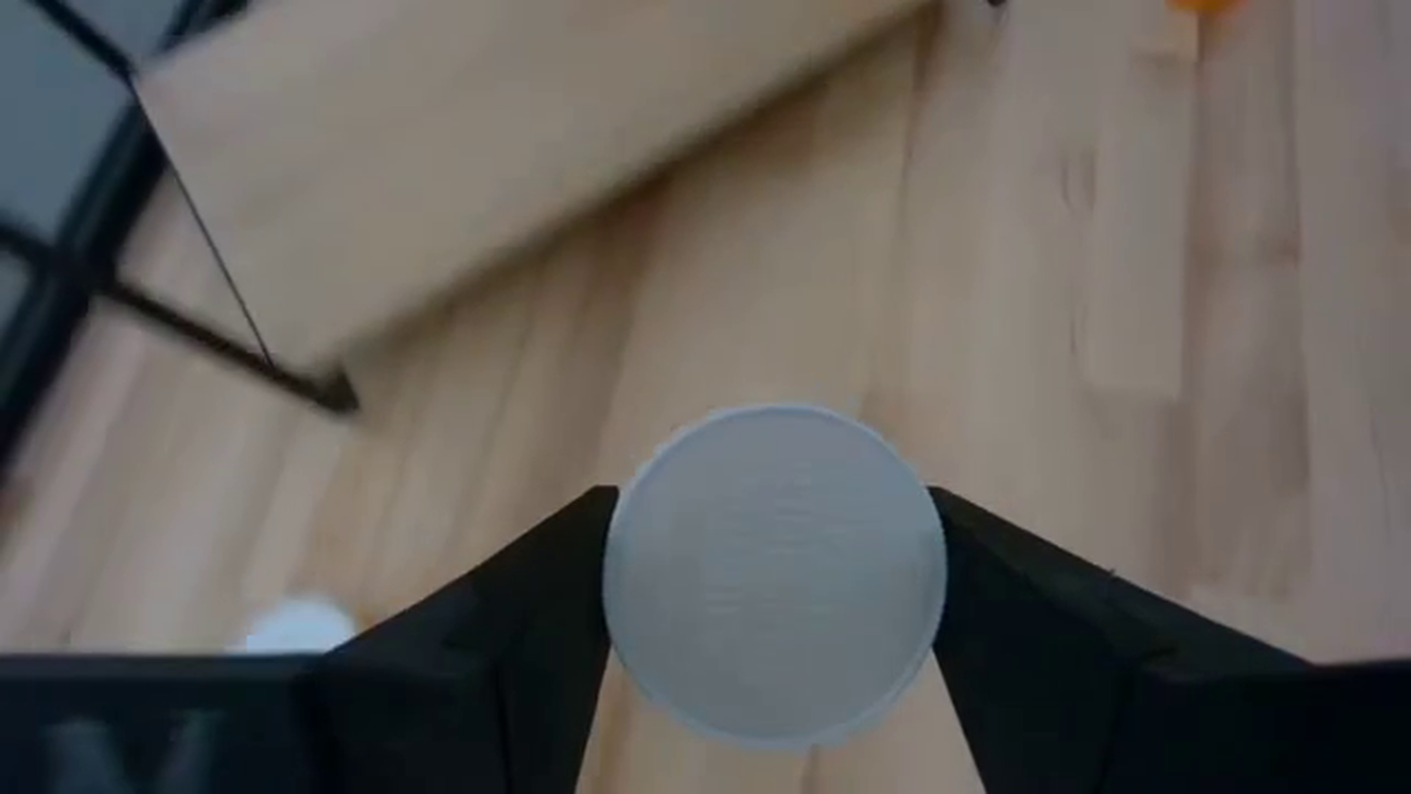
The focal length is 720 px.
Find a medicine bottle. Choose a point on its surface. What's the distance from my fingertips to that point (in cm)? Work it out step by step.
Where the fingertips would meet: pixel (776, 528), depth ≈ 11.0 cm
Medicine bottle: pixel (774, 567), depth ≈ 9.3 cm
Ahead = object depth - fingertip depth = 9.3 - 11.0 = -1.7 cm
Right of the fingertips ≈ -0.2 cm
Down from the fingertips ≈ 0.2 cm
Straight-line distance = √(ahead² + right² + down²) = √((-1.7)² + (-0.2)² + 0.2²) = 1.7 cm
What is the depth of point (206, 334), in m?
0.248
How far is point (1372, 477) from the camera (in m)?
0.292
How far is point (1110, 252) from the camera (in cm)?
33.2
